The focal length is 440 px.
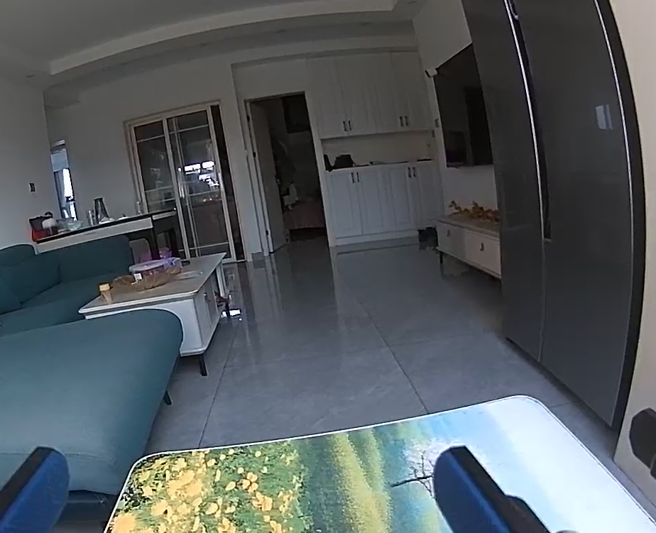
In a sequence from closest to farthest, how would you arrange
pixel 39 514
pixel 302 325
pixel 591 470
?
pixel 39 514 < pixel 591 470 < pixel 302 325

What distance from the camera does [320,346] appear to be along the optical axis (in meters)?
2.166

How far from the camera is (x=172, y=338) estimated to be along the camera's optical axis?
5.052 feet

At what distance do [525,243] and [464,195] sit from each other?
2.006 meters

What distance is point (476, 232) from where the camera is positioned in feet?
9.548

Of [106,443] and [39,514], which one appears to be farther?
[106,443]

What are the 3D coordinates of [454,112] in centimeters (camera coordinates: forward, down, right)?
(336.6, -128.0, 107.7)

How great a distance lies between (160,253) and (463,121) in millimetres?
2668

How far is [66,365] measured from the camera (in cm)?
107.0

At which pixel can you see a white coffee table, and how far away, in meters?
[172, 297], 1.813 meters

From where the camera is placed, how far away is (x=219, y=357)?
7.011 feet

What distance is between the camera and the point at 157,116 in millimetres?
4668

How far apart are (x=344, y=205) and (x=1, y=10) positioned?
4.124 meters

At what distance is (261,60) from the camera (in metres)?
4.771

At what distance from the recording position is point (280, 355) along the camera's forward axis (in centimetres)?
211.6

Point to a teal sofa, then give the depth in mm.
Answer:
(10, 369), 1077 mm

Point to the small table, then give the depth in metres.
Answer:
[372,524], 0.386 metres

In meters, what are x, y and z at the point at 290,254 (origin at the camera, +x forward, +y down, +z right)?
(5.123, -0.142, -0.435)

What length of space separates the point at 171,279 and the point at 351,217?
336.0 cm
